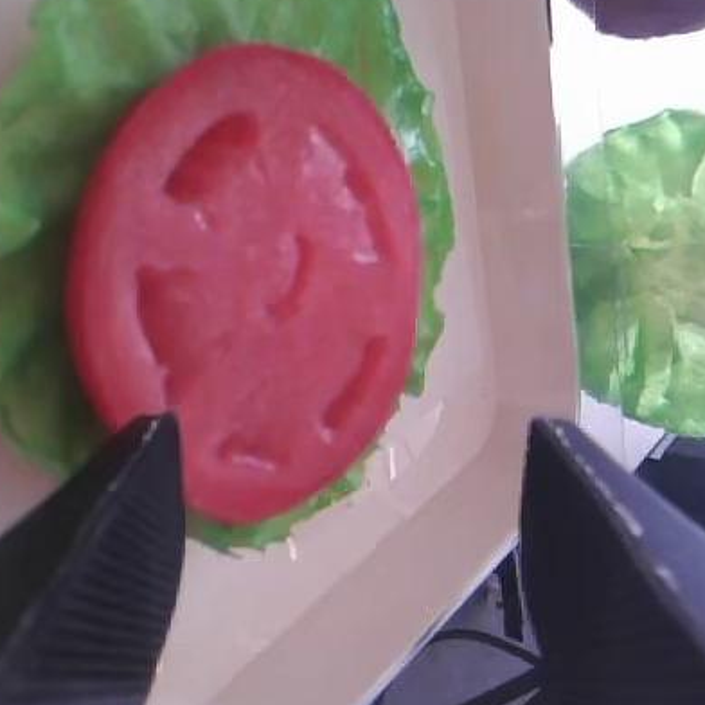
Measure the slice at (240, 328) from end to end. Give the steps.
Actual size ≈ 8.1 cm
Edge pixels: (228, 522), (258, 44)
Size in the image = √((258 − 228)² + (522 − 44)²) = 479 px
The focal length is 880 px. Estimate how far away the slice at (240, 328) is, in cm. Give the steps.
Distance = focal length × actual size / size in the image = 880 × 8.1 / 479 = 14.9 cm
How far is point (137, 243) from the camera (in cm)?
13.2
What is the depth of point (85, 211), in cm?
13.0
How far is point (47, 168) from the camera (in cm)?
13.0
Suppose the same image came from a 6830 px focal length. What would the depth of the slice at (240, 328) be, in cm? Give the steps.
Distance = focal length × actual size / size in the image = 6830 × 8.1 / 479 = 115.5 cm
